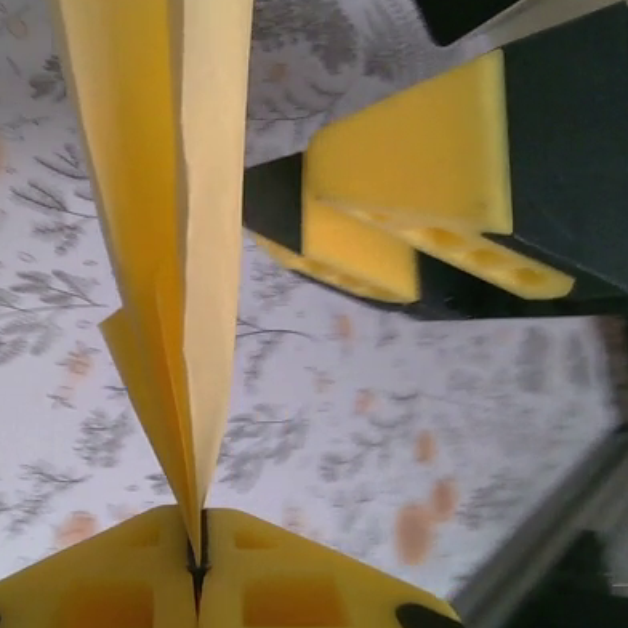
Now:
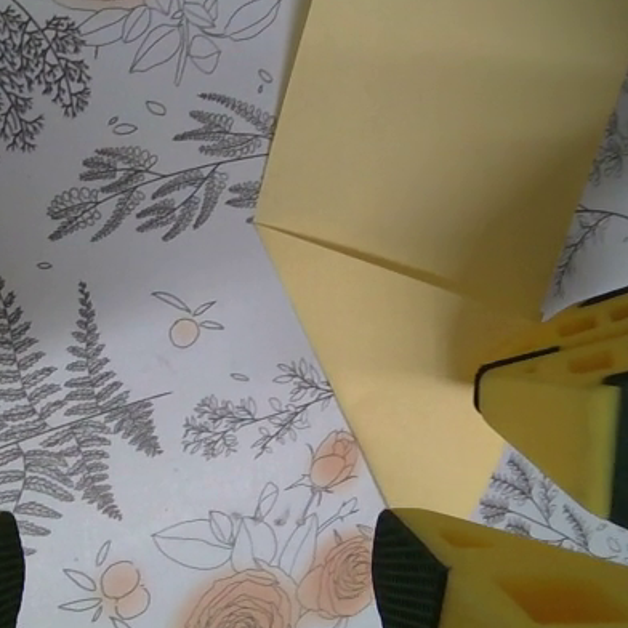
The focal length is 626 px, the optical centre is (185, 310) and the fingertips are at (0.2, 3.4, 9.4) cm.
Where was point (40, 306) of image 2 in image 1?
out of view
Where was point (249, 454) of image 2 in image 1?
[2, 536]
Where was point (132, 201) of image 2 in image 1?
out of view
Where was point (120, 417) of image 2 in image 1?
out of view
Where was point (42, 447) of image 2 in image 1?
out of view
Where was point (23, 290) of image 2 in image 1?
out of view
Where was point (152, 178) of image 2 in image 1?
out of view
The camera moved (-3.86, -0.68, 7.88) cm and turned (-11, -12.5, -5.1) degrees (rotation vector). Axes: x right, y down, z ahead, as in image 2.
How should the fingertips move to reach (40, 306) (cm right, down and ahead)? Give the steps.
Match in image 1: out of view, so can't triangulate
Estimated depth ≈ 14.9 cm
Right of the camera = (x − centre x) × depth ÷ focal length = (40 − 185) × 14.9 ÷ 626 = -3.5 cm
Down from the camera = (y − centre y) × depth ÷ focal length = (306 − 310) × 14.9 ÷ 626 = -0.1 cm
Offset = (right, down, depth) − fingertips = (-3.5, -0.1, 14.9) − (0.2, 3.4, 9.4) = (-3.7, -3.5, 5.5) cm
Between the fingers? no
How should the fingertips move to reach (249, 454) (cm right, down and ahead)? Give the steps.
Match in image 1: (2, 536)
Lens distortion: small
With the camera's turn undone = (2, 536) rotated by (11, 12.5, 5.1) degrees = (136, 391)
Parallax in x = 136 − 249 = -113 px
Pixels from centre = 136 − 185 = -49 px
Depth = (focal length × move right − pixels from centre × move ahead) ÷ parallax = (626 × (-3.86) − (-49) × 7.88) ÷ (-113) = (-2416.36 − (-386.12)) ÷ (-113) = -2030.24 ÷ (-113) = 18.0 cm
Right of the camera = (x − centre x) × depth ÷ focal length = (249 − 185) × 18.0 ÷ 626 = 1.8 cm
Down from the camera = (y − centre y) × depth ÷ focal length = (454 − 310) × 18.0 ÷ 626 = 4.1 cm
Offset = (right, down, depth) − fingertips = (1.8, 4.1, 18.0) − (0.2, 3.4, 9.4) = (1.6, 0.7, 8.6) cm
Between the fingers? no
